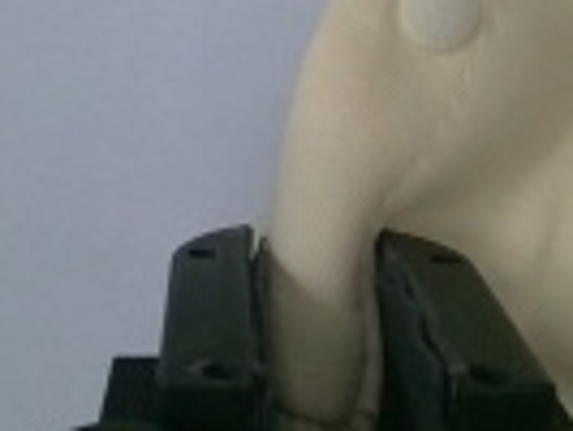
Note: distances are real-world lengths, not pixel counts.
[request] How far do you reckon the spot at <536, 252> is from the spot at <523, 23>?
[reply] 2.7 cm
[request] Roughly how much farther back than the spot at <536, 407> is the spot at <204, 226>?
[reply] 7.4 cm
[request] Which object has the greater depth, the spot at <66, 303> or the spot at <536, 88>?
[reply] the spot at <66, 303>
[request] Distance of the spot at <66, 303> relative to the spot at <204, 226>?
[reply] 2.6 cm
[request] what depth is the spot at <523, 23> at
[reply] 11.2 cm
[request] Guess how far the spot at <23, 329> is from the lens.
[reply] 15.1 cm
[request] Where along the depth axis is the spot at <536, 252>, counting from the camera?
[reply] 11.0 cm
